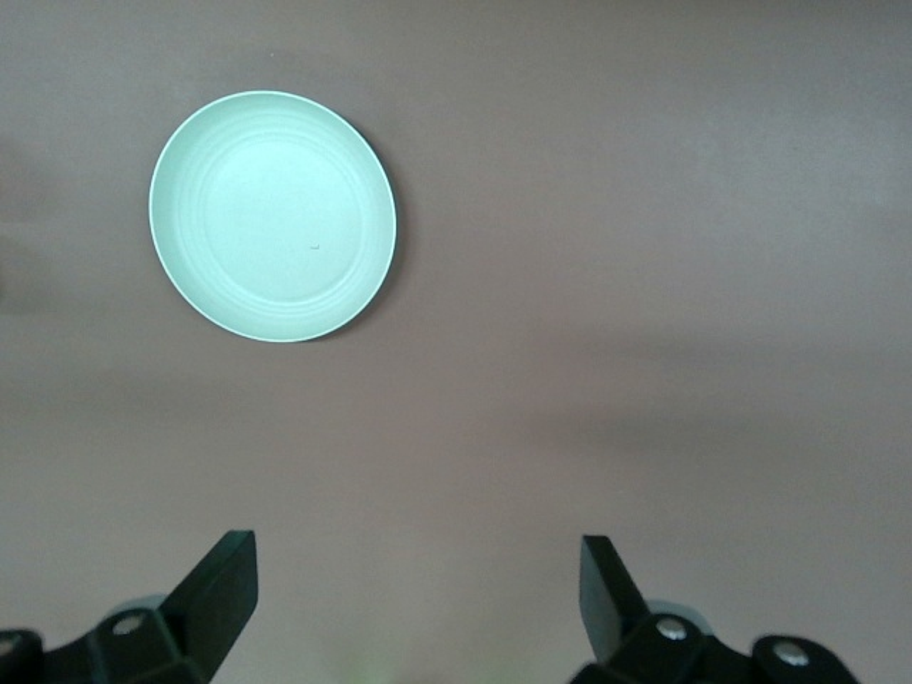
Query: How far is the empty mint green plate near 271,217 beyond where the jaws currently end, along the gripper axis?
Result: That'd be 381 millimeters.
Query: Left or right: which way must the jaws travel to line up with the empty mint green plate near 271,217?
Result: Left for the empty mint green plate near 271,217.
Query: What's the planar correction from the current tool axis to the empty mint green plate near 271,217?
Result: It's 165 millimeters left and 138 millimeters up in the gripper's frame.
